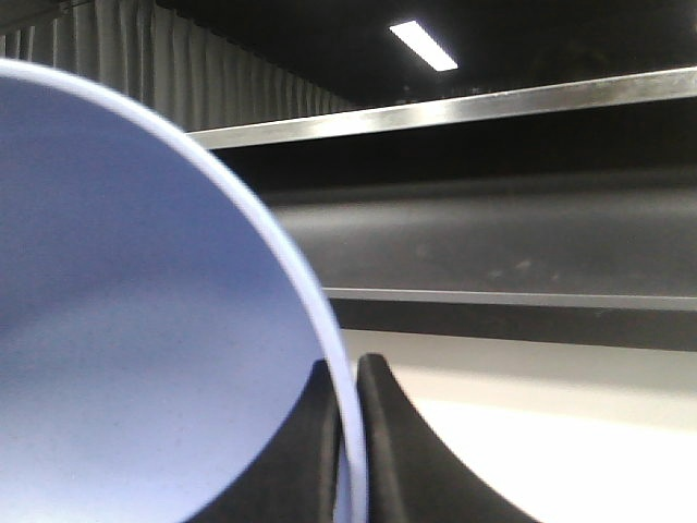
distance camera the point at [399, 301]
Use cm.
About 33.3 cm from the camera.
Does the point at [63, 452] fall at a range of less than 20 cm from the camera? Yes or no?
yes
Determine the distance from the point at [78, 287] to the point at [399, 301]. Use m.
Best guess: 0.211 m.
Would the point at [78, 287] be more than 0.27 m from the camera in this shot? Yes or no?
no
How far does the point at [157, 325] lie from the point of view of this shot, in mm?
Estimated at 151 mm.
